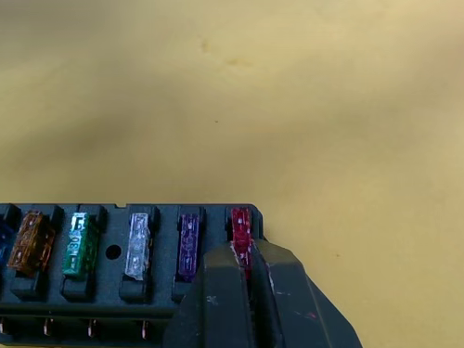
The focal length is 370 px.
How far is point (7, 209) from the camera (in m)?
0.116
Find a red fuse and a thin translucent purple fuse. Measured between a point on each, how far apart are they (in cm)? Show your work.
Red fuse: pixel (240, 214), depth ~ 11.1 cm
Thin translucent purple fuse: pixel (190, 221), depth ~ 11.2 cm
Gap across the image ~ 1.5 cm
Depth gap = 11.2 - 11.1 = 0.1 cm
Total distance = sqrt(gap across the image**2 + depth gap**2) = sqrt(1.5**2 + 0.1**2) = 1.5 cm
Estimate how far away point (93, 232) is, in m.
0.112
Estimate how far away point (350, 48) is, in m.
0.177
